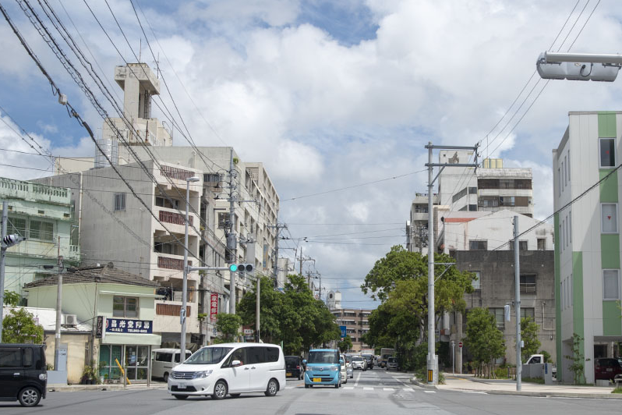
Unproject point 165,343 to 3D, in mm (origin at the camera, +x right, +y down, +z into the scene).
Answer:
(-10001, 9402, 56191)

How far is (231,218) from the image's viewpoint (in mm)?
48461

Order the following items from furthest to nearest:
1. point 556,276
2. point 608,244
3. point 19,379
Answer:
point 556,276, point 608,244, point 19,379

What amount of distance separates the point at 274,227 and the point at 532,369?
26.6 m

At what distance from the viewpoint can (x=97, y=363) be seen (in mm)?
46001

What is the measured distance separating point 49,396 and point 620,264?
2865cm

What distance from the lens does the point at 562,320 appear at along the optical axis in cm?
4723

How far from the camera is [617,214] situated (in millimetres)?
41903

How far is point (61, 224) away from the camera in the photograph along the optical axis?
184 feet

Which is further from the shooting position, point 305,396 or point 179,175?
point 179,175

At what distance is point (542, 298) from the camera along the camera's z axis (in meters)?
72.0

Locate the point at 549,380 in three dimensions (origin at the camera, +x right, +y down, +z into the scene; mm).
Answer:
(14016, 10139, 46264)

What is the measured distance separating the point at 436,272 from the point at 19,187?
35.3 metres

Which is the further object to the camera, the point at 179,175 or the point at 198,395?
the point at 179,175

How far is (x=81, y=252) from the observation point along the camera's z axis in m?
61.0

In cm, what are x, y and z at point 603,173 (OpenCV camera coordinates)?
(1555, -181, 4198)

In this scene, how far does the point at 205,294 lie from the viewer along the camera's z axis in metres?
63.7

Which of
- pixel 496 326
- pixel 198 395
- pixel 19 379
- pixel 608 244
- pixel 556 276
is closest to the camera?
pixel 19 379

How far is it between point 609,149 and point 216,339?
110 feet

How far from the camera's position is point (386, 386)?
4121 centimetres

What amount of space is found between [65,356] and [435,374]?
62.2 feet

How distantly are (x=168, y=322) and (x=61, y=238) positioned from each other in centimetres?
981

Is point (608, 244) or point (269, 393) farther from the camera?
point (608, 244)
